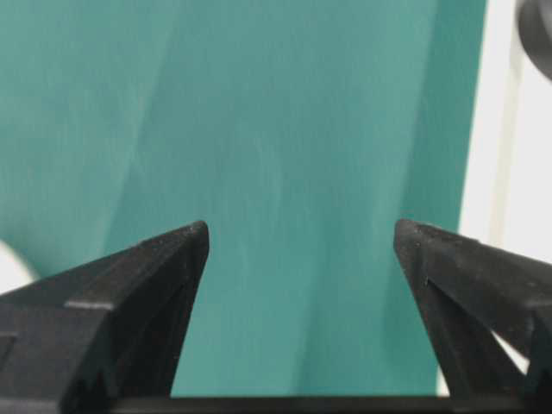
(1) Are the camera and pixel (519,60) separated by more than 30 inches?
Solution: No.
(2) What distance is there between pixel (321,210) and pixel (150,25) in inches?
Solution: 4.6 inches.
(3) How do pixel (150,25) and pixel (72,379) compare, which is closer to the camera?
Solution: Pixel (72,379).
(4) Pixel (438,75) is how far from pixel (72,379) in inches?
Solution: 10.0 inches.
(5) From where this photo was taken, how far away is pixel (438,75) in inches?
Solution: 11.0 inches.
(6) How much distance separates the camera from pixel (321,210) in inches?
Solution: 10.0 inches.
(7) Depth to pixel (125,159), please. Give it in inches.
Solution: 9.6 inches.
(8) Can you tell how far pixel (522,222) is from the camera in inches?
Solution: 10.5 inches.
